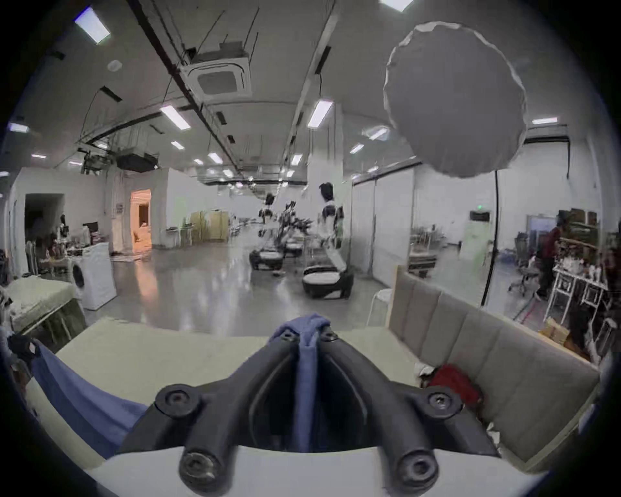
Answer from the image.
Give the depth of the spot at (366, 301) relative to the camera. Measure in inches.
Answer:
roughly 92 in
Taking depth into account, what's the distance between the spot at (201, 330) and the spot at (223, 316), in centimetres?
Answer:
roughly 36 cm
